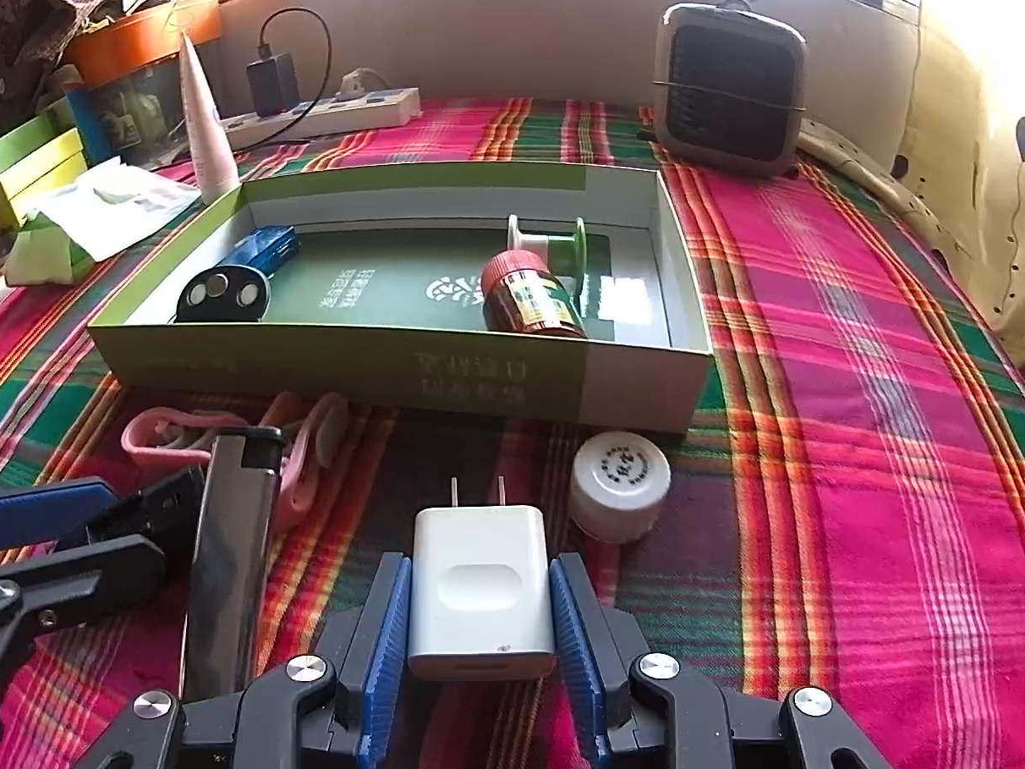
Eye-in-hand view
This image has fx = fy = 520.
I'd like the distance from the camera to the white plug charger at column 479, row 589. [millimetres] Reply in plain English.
Relative to the camera, the white plug charger at column 479, row 589 sits at a depth of 113 mm.
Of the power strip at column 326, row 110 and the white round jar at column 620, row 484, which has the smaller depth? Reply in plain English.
Looking at the power strip at column 326, row 110 and the white round jar at column 620, row 484, what sits nearer the lens is the white round jar.
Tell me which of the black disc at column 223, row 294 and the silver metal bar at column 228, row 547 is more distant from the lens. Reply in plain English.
Between the silver metal bar at column 228, row 547 and the black disc at column 223, row 294, the one that lies farther from the camera is the black disc.
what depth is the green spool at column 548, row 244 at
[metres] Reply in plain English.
The z-distance from the camera to the green spool at column 548, row 244 is 0.20 m.
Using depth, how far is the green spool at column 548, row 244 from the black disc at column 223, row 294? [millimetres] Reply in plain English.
The distance separating the green spool at column 548, row 244 and the black disc at column 223, row 294 is roughly 138 mm.
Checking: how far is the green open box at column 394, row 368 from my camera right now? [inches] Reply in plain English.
Relative to the camera, the green open box at column 394, row 368 sits at a depth of 6 in.
